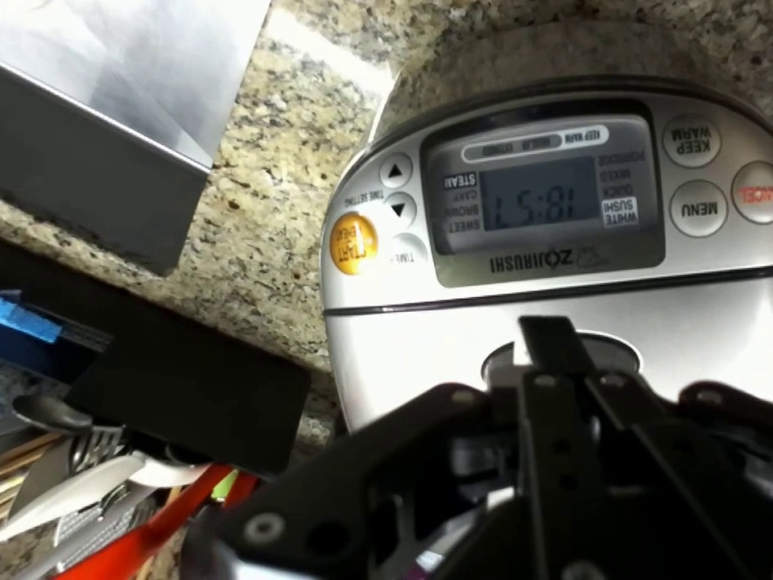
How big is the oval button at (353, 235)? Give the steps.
Real span: about 2.5 cm
Endpoints: (353, 213), (353, 274)
Span in pixels = 274 - 213 = 61 px
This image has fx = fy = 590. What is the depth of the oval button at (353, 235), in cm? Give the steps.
Depth = focal length * real span / span in pixels = 590 * 2.5 / 61 = 24.2 cm
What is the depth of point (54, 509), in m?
0.310
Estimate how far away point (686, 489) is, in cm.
8.7
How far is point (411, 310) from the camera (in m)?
0.231
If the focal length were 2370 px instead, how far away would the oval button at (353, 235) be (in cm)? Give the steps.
Depth = focal length * real span / span in pixels = 2370 * 2.5 / 61 = 97.1 cm
